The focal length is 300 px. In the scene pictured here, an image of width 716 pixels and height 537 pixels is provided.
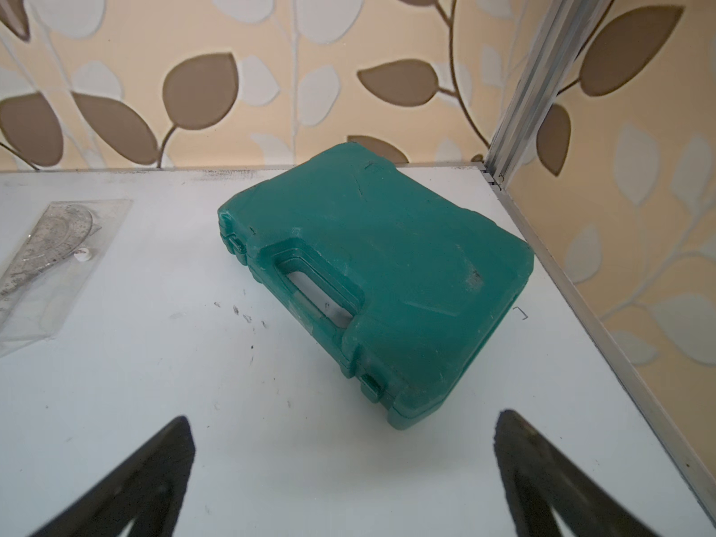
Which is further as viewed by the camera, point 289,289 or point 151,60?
point 151,60

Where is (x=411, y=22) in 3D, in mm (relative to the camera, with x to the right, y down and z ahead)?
(64, -284, 372)

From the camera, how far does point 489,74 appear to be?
1.367 feet

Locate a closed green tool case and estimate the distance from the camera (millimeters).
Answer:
(389,259), 250 millimeters

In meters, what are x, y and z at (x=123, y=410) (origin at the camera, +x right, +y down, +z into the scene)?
(-0.172, 0.096, 0.210)

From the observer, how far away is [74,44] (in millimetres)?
309

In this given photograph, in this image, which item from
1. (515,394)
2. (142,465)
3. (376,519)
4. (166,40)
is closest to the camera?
(142,465)

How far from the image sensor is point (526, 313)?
30.5cm

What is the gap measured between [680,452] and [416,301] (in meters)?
0.240

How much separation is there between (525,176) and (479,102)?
0.423 ft

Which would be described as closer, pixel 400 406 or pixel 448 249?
pixel 400 406

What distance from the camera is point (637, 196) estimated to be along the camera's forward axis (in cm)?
28.2

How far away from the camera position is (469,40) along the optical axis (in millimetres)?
393

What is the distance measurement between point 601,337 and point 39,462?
0.471 m

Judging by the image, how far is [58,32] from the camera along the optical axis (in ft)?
0.984

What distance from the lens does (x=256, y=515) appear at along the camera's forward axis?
184 millimetres

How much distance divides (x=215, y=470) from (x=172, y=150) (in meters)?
0.390

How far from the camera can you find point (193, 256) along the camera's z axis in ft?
0.994
